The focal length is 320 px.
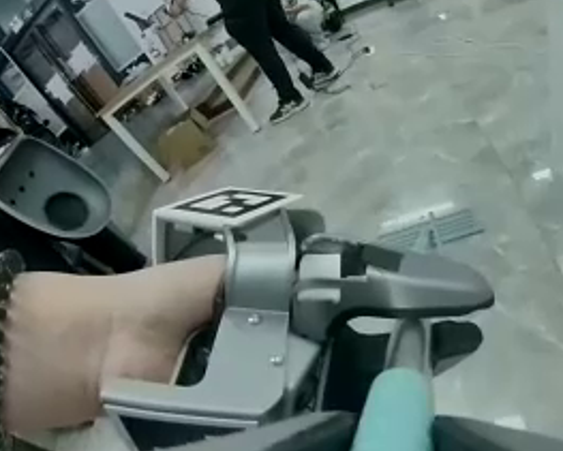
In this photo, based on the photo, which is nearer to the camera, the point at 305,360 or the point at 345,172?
the point at 305,360

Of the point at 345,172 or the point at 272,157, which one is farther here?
the point at 272,157

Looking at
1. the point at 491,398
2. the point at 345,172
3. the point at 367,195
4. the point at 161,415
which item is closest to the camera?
the point at 161,415

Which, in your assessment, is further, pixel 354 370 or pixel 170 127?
pixel 170 127

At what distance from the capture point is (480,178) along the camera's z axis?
965 mm

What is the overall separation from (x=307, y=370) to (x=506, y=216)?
95.6 centimetres

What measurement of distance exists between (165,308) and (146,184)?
10.235 ft

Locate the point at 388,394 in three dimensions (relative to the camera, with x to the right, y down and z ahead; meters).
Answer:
(0.036, 0.063, 0.105)

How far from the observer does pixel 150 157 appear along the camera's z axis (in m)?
2.69

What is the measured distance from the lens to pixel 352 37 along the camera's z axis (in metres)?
3.11

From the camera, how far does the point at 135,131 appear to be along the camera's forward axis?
13.762ft

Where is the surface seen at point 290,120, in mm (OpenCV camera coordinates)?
(38, -713, 2228)

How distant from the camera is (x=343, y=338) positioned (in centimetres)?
18.7

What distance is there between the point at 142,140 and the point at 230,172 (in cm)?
197.5

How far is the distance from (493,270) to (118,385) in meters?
0.88

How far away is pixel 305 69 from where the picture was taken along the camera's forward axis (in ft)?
9.32

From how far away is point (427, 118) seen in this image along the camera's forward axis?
139.0 centimetres

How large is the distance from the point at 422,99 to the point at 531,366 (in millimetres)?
1436

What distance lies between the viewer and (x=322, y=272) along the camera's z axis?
0.537 ft

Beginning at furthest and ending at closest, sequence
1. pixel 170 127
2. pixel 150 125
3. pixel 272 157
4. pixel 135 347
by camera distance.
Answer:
1. pixel 150 125
2. pixel 170 127
3. pixel 272 157
4. pixel 135 347

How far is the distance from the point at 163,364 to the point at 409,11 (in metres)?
3.91

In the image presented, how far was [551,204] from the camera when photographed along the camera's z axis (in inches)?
29.02

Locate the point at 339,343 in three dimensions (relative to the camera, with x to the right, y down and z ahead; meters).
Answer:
(0.032, 0.070, 0.185)
